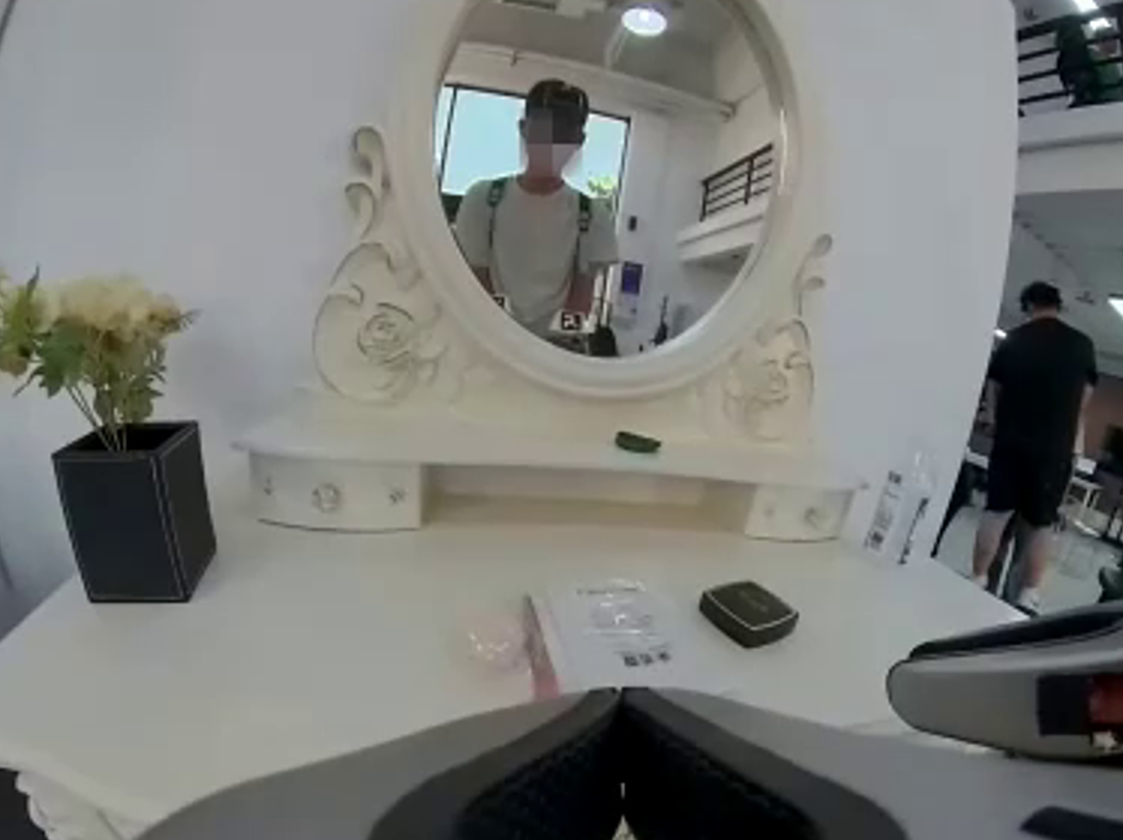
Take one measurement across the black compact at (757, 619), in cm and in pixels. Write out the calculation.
Actual span ≈ 7.5 cm
Endpoints: (710, 588), (785, 638)
Apparent span = √((785 − 710)² + (638 − 588)²) = 90 px
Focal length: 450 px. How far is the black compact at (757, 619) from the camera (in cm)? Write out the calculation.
Depth = focal length × actual span ÷ apparent span = 450 × 7.5 ÷ 90 = 37.5 cm
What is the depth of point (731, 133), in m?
0.53
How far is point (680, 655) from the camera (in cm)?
32.4
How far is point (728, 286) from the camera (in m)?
0.59
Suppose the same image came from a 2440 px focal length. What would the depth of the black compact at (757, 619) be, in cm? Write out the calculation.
Depth = focal length × actual span ÷ apparent span = 2440 × 7.5 ÷ 90 = 203.3 cm
